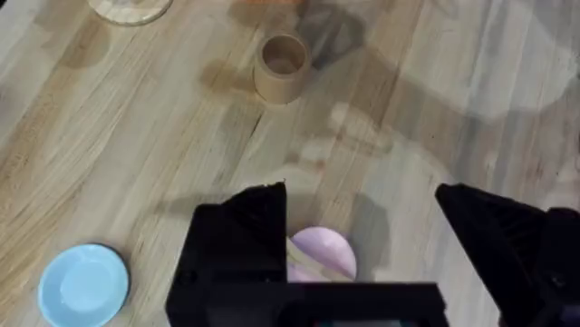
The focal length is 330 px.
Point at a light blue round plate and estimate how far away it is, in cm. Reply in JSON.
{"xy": [83, 287], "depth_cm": 31.4}
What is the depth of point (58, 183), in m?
0.336
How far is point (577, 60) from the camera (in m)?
0.441
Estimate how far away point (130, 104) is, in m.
0.362
